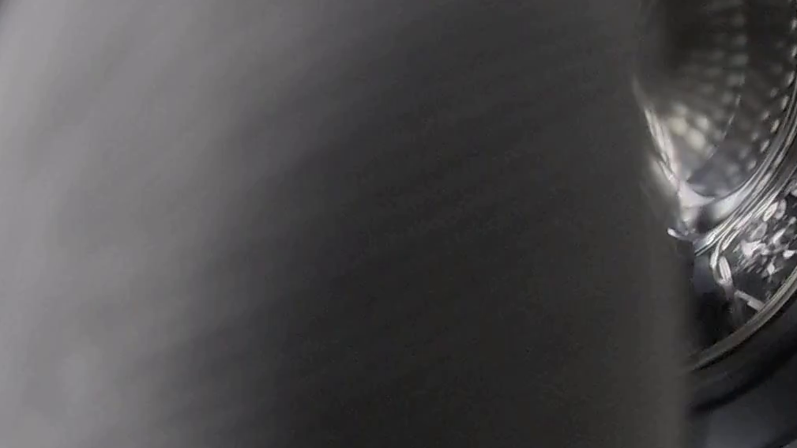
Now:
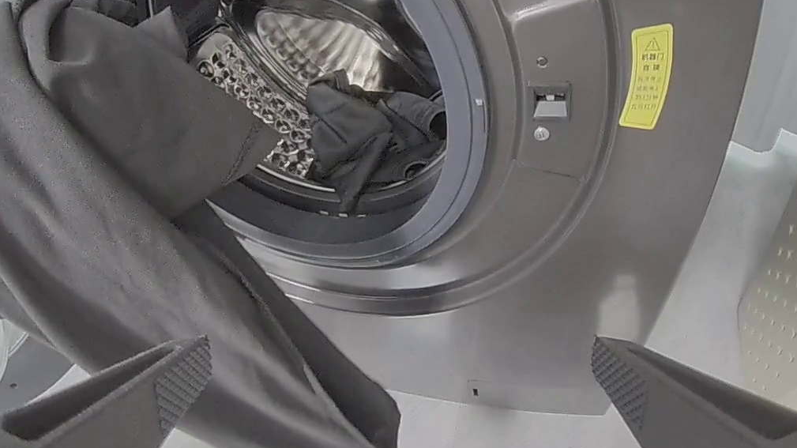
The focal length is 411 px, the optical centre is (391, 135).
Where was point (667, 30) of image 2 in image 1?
moved
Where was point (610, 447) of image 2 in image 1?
out of view
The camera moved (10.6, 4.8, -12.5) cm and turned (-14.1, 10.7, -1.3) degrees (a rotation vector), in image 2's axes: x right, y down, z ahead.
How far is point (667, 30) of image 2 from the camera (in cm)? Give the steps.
Same point in image 1: it moved, so can't triangulate
Depth by eye ≈ 15.6 cm
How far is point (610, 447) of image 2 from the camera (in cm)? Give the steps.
Same point in image 1: out of view, so can't triangulate
Depth by eye ≈ 39.0 cm
